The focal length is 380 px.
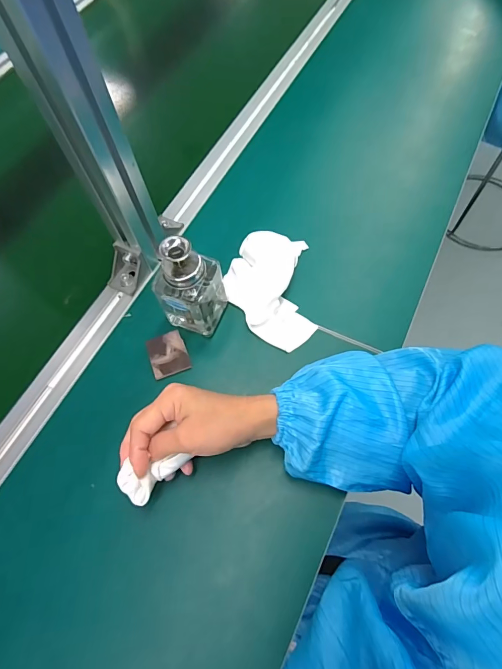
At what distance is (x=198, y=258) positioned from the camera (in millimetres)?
356

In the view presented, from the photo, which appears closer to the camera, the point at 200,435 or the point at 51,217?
the point at 200,435

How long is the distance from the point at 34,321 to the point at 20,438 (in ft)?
1.62

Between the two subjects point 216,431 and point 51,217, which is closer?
point 216,431

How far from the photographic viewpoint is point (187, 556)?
34.2cm

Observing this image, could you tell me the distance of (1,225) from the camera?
2.300ft

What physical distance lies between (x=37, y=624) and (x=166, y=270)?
33.0 cm

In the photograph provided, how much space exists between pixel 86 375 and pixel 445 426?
13.80 inches

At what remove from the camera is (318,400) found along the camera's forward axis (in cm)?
31.9

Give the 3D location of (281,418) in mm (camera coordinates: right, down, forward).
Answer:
(27, 72, 320)

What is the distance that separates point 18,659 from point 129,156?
444mm

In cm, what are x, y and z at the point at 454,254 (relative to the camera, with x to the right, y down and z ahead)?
(74.4, -28.6, 137.4)

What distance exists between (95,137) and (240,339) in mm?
225

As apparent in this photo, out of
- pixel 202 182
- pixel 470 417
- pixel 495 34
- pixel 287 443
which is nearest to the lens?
pixel 470 417

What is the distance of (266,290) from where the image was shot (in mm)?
414

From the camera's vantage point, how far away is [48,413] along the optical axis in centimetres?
39.5

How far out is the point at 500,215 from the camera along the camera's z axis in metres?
1.34

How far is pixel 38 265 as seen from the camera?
0.79m

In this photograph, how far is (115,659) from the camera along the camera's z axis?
0.31m

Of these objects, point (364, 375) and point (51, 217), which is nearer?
point (364, 375)

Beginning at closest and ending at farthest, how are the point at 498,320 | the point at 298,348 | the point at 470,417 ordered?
the point at 470,417 → the point at 298,348 → the point at 498,320

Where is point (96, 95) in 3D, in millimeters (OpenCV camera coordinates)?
(-116, -181, 301)

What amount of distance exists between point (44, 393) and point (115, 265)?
0.16 m
